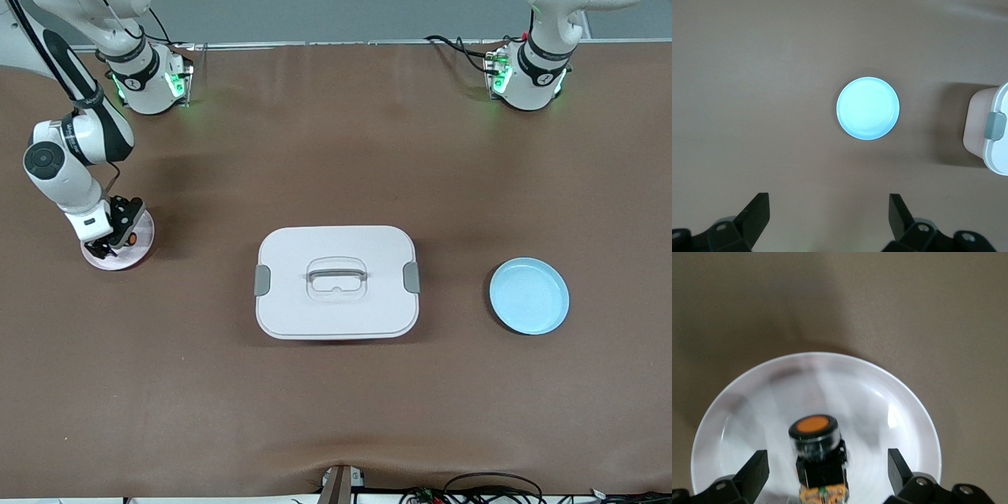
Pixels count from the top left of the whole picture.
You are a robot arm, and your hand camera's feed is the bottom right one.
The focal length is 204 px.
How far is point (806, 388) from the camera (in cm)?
15.0
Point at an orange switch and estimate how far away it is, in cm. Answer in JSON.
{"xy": [816, 449], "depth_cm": 12.8}
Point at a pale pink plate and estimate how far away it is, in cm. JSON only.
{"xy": [893, 393], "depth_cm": 15.0}
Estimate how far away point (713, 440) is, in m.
0.148
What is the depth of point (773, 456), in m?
0.159
